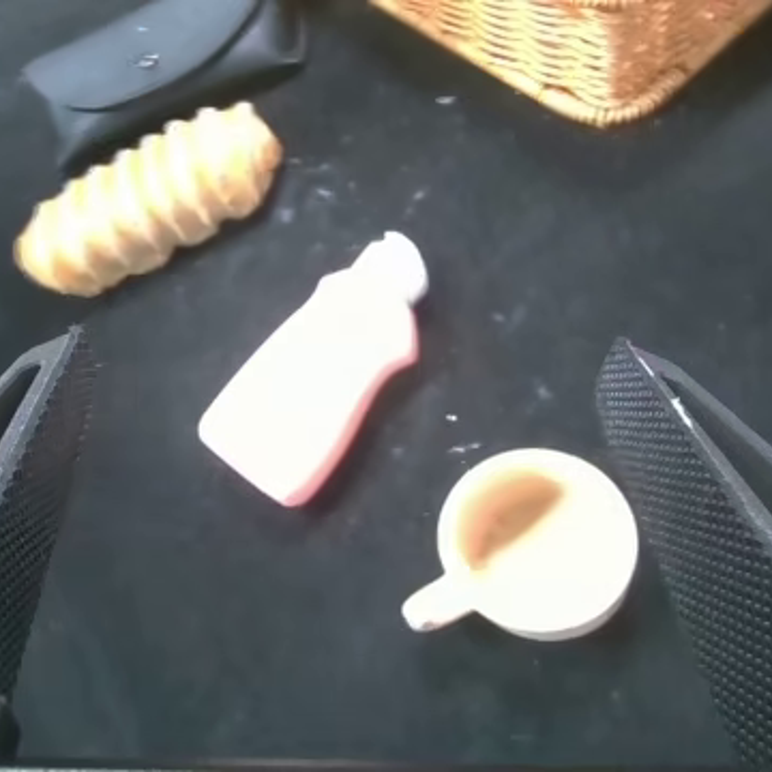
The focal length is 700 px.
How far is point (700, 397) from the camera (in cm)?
10.2
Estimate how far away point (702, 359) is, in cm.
24.5
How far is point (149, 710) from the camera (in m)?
0.27
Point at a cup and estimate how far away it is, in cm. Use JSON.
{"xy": [539, 524], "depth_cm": 23.7}
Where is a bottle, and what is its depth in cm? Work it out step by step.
Pixel: (281, 419)
Edge pixels: (241, 475), (418, 251)
Size in the image = sqrt((418 - 241)^2 + (475 - 251)^2) = 285 px
True size ≈ 11.5 cm
Distance = focal length * true size / size in the image = 700 * 11.5 / 285 = 28.2 cm
